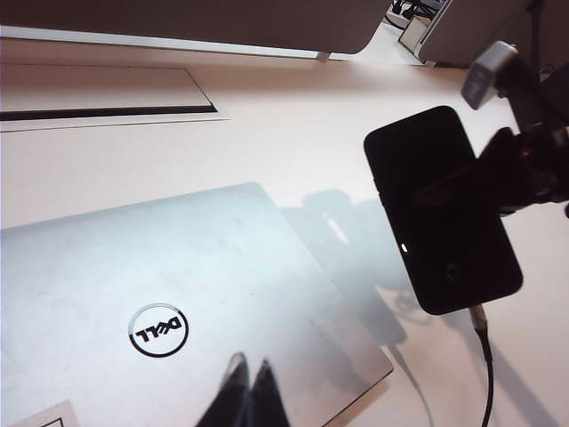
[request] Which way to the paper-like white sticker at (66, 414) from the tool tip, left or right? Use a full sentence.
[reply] To bring the tool in line with the paper-like white sticker at (66, 414), nudge it left.
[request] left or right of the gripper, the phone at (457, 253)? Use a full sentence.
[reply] Compared with the jaws, the phone at (457, 253) is off to the right.
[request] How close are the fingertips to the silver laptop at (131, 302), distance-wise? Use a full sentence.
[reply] The distance from the fingertips to the silver laptop at (131, 302) is 22.1 centimetres.
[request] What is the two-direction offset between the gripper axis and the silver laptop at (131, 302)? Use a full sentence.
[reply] The sideways and vertical offset from the gripper's axis to the silver laptop at (131, 302) is 10.6 centimetres left and 11.5 centimetres down.
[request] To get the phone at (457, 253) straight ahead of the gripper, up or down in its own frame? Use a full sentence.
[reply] In gripper coordinates, the vertical direction toward the phone at (457, 253) is down.
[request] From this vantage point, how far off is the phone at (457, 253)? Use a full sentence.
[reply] From where the picture was taken, the phone at (457, 253) is about 31.6 centimetres away.
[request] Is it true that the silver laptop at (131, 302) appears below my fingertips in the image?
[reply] No.
